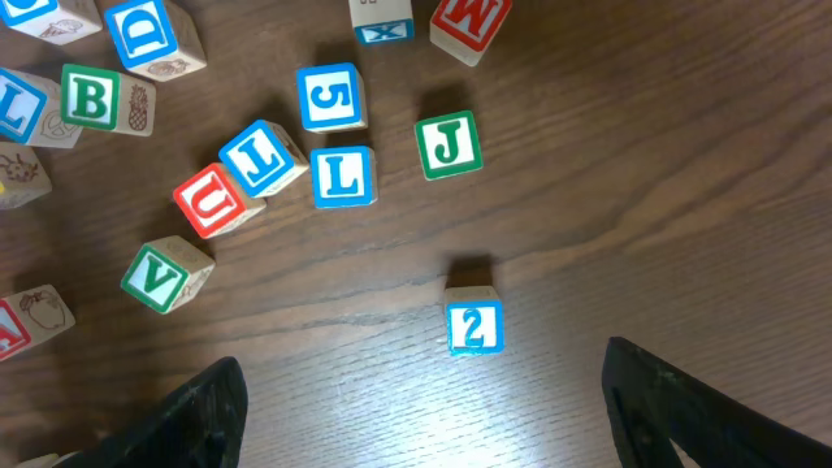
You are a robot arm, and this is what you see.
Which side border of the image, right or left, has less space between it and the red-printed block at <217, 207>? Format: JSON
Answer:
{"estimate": "left"}
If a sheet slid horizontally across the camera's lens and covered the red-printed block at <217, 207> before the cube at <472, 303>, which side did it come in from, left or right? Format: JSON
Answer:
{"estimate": "left"}
